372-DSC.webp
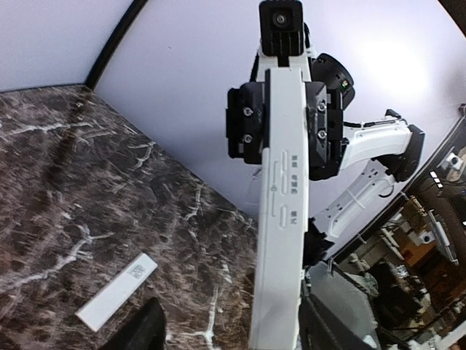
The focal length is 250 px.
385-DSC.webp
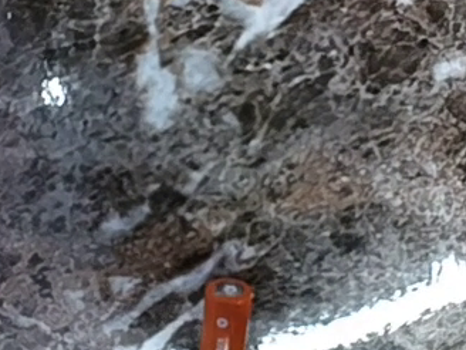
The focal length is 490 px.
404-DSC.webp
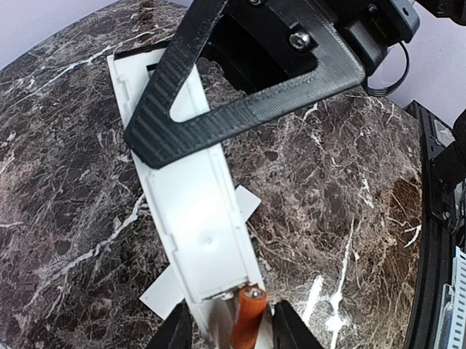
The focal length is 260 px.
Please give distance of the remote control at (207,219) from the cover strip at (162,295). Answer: 15.6cm
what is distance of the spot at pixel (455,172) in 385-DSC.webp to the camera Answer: 10.5cm
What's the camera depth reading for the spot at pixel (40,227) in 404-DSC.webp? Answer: 20.8cm
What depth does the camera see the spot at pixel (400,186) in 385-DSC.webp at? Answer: 10.5cm
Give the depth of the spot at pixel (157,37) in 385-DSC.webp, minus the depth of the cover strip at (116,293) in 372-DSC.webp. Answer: -18.0cm
